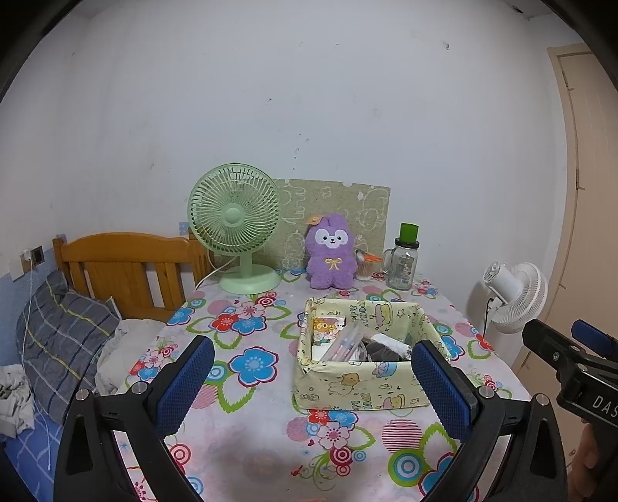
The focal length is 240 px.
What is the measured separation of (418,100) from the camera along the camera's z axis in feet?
1.879

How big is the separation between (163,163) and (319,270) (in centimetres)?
62.5

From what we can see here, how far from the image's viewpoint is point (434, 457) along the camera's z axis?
0.653 ft

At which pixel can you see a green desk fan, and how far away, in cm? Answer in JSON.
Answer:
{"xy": [235, 231], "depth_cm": 49.6}

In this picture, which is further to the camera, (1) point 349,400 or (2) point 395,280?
(2) point 395,280

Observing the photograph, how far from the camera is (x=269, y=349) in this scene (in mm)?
406

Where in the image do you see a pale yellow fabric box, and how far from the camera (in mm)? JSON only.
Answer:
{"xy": [361, 355], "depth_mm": 306}

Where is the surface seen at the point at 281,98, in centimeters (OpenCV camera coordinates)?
(-9.0, -51.5, 57.3)

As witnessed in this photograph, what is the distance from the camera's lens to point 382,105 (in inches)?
23.10

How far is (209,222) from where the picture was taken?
48.3 centimetres

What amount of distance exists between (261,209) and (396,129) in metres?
0.499

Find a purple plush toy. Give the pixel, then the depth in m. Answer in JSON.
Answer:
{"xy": [331, 256], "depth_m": 0.633}

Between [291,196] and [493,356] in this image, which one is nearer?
[493,356]

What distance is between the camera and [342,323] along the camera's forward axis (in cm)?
36.2

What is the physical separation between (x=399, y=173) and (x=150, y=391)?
77.8cm

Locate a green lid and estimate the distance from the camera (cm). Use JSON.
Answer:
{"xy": [409, 233], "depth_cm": 60.5}

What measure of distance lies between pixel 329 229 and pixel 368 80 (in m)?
0.510

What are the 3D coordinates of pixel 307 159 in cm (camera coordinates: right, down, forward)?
(-1.2, -32.8, 65.2)

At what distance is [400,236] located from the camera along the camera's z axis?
0.623 m

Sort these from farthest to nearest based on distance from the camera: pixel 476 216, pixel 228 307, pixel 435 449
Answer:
pixel 476 216, pixel 228 307, pixel 435 449

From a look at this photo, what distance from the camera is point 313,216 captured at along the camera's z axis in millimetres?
712
